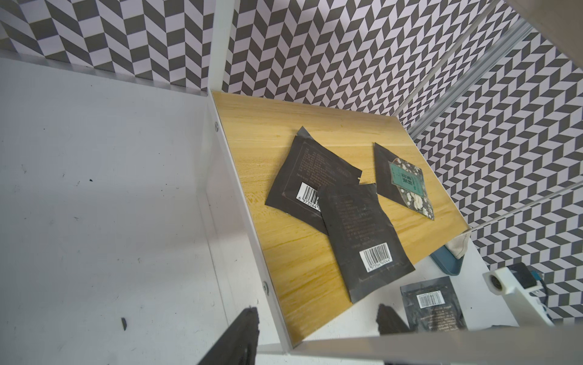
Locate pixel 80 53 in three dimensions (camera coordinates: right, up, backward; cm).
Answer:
(-34.2, 19.9, -31.2)

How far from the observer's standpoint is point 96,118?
294 mm

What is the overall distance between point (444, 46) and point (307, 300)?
0.666m

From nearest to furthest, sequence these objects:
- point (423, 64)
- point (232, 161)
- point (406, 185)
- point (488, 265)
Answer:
point (232, 161), point (406, 185), point (423, 64), point (488, 265)

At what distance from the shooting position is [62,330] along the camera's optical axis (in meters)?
0.191

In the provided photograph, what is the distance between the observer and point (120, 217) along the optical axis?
0.823 feet

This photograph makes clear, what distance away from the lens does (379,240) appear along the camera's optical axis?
0.188 m

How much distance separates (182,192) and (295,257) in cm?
23.0

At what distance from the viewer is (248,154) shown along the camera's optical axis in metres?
0.171

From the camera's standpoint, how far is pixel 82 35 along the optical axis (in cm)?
29.8

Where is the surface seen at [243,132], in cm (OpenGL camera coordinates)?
(-5.3, 5.0, -18.1)

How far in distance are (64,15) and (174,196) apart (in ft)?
0.882

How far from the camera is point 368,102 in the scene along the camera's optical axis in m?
0.599

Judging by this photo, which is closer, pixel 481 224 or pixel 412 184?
pixel 412 184

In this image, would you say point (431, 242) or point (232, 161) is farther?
point (431, 242)

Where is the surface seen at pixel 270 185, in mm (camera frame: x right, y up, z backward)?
(-27, 5, -165)

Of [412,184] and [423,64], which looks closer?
[412,184]

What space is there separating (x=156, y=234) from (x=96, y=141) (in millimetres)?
154

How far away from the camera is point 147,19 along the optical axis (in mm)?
308

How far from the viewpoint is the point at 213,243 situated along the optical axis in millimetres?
283

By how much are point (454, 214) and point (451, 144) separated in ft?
1.827

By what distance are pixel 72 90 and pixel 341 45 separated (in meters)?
0.465

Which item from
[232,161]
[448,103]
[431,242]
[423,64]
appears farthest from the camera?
[448,103]
